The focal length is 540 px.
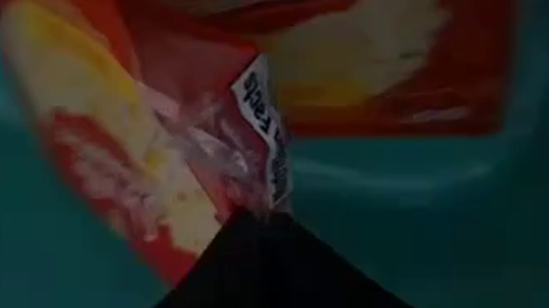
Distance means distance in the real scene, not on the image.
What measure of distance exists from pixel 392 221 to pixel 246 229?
0.128 m

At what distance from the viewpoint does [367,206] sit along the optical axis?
0.702ft

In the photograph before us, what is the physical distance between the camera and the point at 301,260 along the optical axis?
8.1 cm

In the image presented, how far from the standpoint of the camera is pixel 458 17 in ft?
0.479

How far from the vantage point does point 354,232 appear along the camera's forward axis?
21.1cm

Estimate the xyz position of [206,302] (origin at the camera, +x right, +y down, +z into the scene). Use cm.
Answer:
(-0.9, 1.9, 6.7)

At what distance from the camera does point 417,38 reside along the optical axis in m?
0.150

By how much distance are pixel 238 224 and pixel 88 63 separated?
6.3 centimetres

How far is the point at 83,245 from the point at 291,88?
9.4cm

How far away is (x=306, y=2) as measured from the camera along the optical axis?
143 mm

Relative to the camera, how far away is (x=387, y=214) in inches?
8.36

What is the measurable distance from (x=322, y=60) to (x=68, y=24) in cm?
7.0

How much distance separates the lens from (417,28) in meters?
0.148

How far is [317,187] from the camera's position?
0.213 m

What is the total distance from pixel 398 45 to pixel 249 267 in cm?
9.4

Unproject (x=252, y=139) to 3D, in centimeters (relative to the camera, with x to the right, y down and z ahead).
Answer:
(-0.5, -0.3, 11.0)

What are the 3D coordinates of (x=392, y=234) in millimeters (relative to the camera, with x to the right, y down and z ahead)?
(44, 30, 209)
